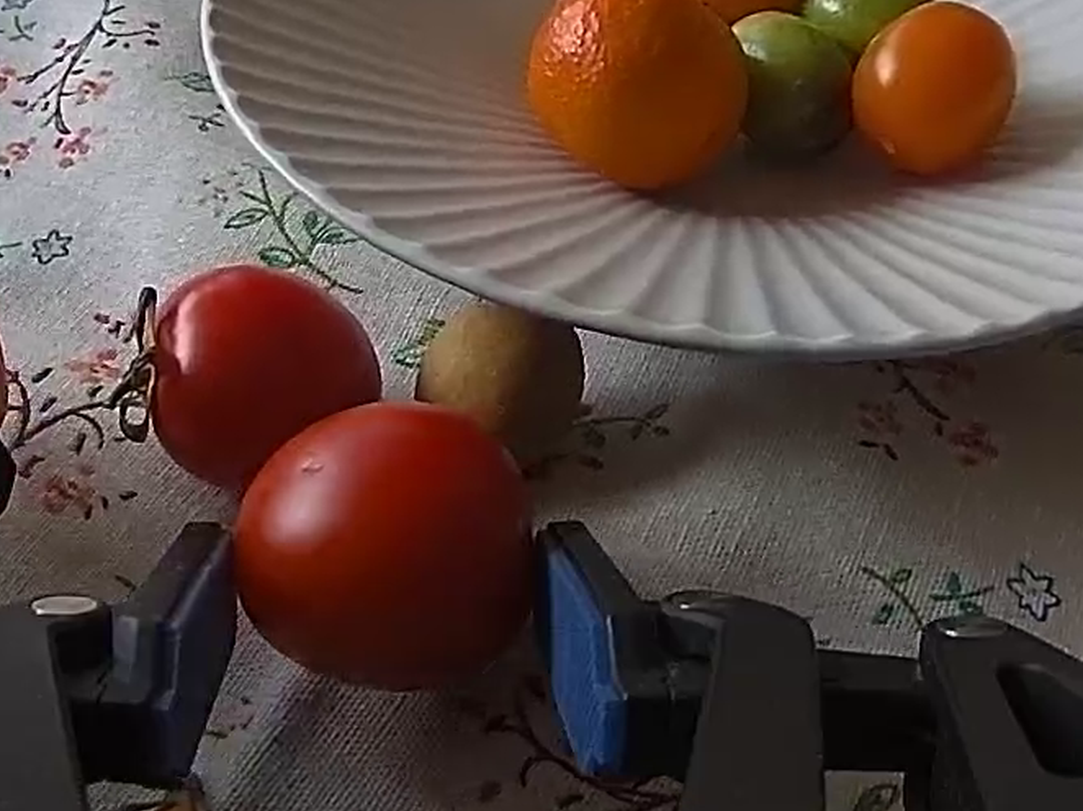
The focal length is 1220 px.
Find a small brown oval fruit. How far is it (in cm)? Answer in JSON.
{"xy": [494, 363], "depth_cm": 18.0}
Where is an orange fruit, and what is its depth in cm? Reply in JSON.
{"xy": [632, 67], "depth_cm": 21.0}
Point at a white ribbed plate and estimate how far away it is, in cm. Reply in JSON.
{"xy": [377, 0], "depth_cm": 25.1}
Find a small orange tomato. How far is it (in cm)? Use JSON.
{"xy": [941, 74], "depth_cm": 20.1}
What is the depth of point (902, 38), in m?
0.206
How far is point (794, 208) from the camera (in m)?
0.214
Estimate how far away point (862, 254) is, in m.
0.189
